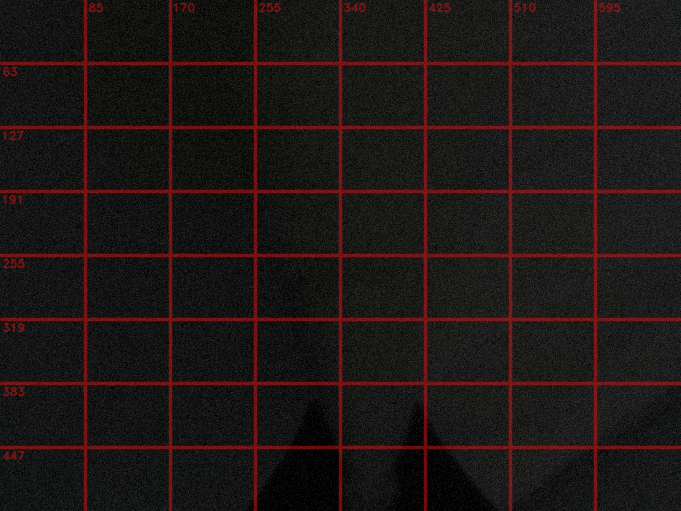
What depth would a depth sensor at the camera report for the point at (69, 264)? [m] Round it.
approximately 0.18 meters
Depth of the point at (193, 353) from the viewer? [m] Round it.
approximately 0.19 meters
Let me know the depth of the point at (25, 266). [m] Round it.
approximately 0.18 meters
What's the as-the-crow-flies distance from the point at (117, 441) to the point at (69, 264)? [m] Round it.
approximately 0.06 meters
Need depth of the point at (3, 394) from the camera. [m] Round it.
approximately 0.19 meters
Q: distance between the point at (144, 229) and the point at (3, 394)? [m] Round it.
approximately 0.07 meters
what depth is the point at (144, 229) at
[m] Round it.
approximately 0.18 meters
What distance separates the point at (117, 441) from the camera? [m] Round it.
approximately 0.20 meters
